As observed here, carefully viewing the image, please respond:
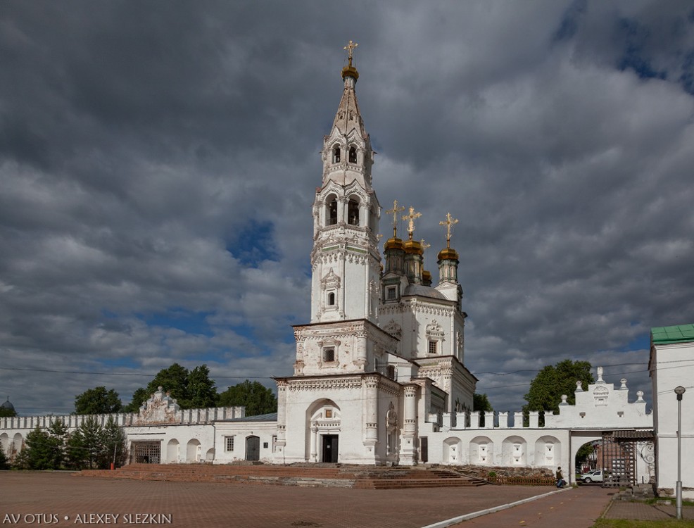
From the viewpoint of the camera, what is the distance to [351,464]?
34875 mm

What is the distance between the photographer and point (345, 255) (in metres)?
40.1

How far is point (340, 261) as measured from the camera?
131 feet

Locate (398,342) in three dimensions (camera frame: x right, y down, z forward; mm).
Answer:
(3869, 5869, 48344)

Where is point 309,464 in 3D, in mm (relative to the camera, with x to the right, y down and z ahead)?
(-2084, 11122, 35781)

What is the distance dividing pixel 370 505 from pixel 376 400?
1803 centimetres

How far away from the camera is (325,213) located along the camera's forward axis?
41750 mm

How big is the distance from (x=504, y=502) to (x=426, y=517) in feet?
20.7

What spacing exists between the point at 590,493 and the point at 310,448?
16090mm

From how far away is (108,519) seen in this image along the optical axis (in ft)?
43.5

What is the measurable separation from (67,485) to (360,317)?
61.4ft

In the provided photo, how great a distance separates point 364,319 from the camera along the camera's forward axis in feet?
124

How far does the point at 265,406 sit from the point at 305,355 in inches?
1421

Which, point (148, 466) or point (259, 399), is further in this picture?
point (259, 399)

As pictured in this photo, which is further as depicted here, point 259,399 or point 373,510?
point 259,399

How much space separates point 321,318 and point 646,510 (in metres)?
24.0

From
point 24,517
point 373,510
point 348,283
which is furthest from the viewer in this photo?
point 348,283

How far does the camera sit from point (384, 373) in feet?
136

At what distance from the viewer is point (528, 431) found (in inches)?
1502

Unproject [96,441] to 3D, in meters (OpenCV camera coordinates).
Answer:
(-18.40, 12.98, 47.41)

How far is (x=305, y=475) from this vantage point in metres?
31.6

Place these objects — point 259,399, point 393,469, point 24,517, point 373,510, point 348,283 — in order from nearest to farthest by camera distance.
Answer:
1. point 24,517
2. point 373,510
3. point 393,469
4. point 348,283
5. point 259,399

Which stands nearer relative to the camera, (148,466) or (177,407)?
(148,466)
